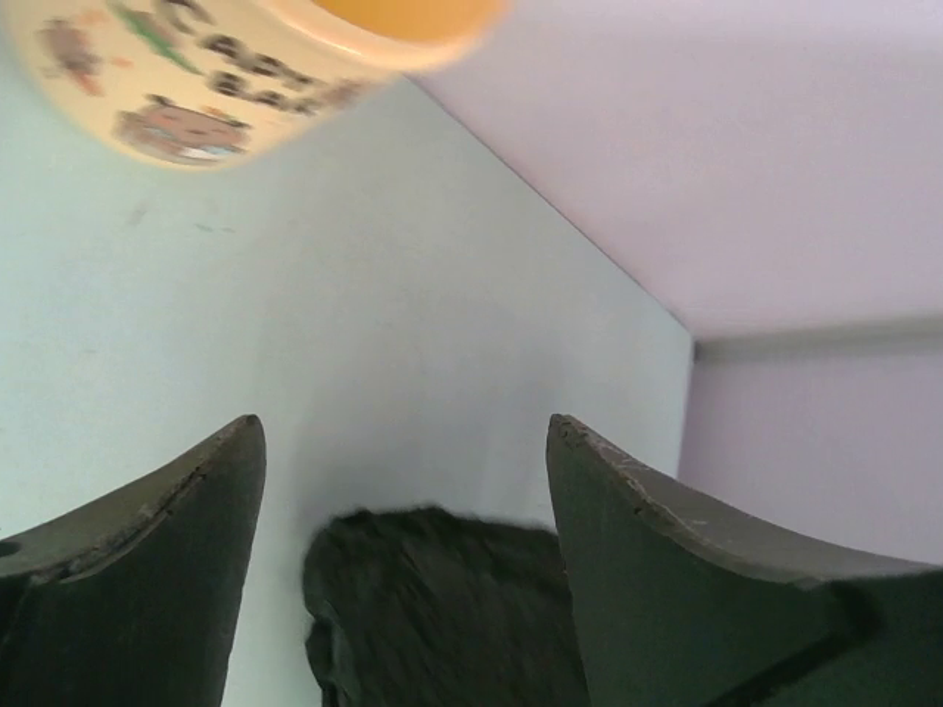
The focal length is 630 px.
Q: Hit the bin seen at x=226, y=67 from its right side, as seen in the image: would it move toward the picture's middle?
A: no
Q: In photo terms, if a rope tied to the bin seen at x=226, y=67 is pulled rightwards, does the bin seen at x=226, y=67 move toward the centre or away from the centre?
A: toward the centre
